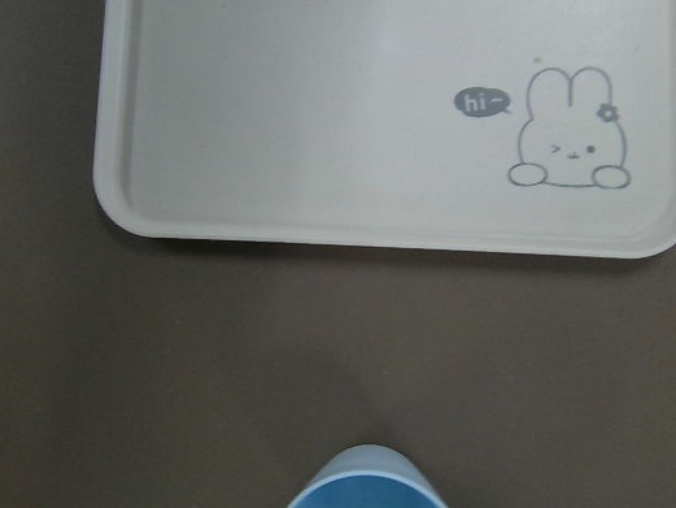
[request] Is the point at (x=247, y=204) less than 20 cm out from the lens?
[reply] no
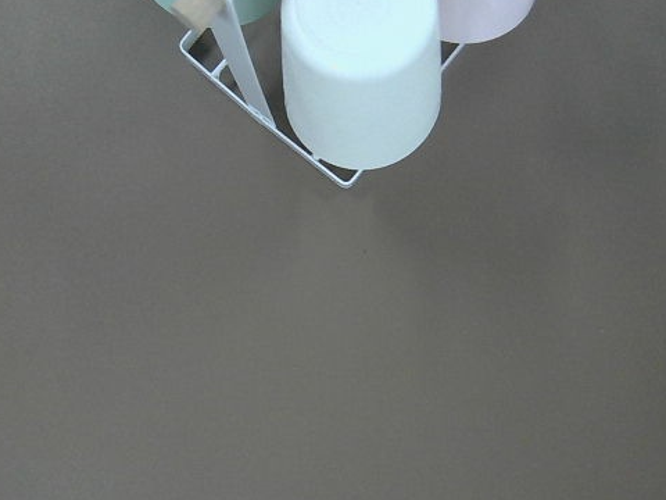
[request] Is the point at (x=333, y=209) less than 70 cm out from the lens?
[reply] yes
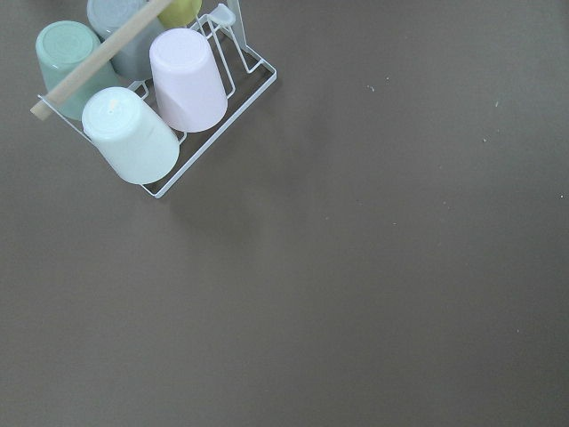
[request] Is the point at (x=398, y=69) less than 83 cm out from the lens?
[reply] yes
